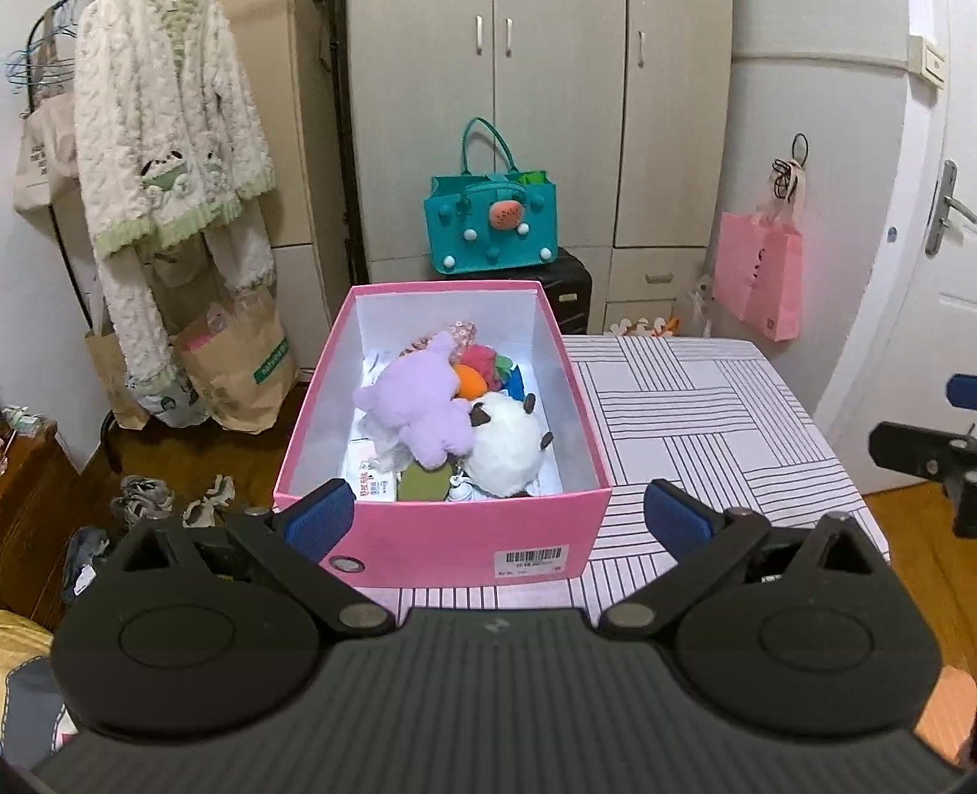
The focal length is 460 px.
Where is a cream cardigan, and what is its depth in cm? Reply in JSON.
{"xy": [171, 147], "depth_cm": 67.2}
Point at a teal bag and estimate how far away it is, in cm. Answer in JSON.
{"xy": [492, 223], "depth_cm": 96.8}
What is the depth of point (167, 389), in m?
1.055
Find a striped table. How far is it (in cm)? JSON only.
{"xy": [690, 428], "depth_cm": 46.1}
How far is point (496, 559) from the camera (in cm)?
28.9
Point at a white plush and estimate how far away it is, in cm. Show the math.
Location: (507, 446)
Opposite edges: (474, 438), (545, 451)
Apparent size = √((545 - 474)² + (451 - 438)²) = 72 px
True size ≈ 6.1 cm
Depth = focal length × true size / apparent size = 460 × 6.1 / 72 = 39.0 cm
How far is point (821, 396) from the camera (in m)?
0.867
